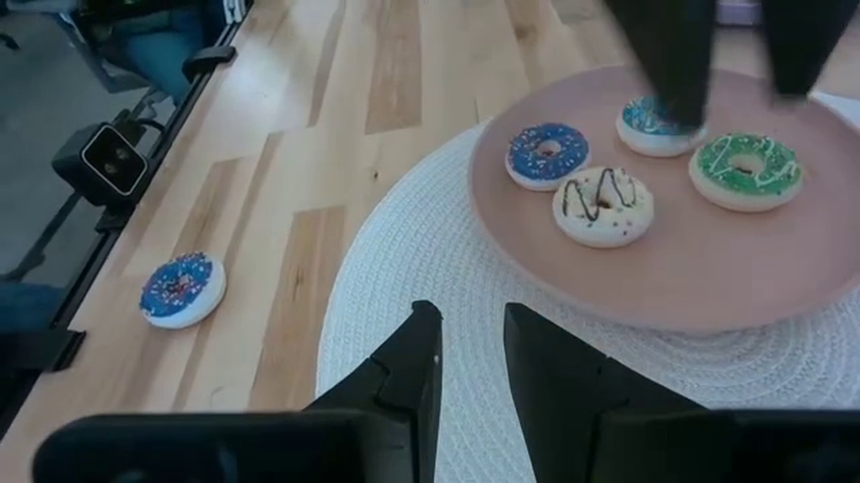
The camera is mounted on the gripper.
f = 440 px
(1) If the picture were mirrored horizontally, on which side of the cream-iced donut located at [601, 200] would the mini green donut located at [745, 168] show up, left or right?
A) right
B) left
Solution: B) left
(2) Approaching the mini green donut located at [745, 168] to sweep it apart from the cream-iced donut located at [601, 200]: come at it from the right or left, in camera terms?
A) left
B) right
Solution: A) left
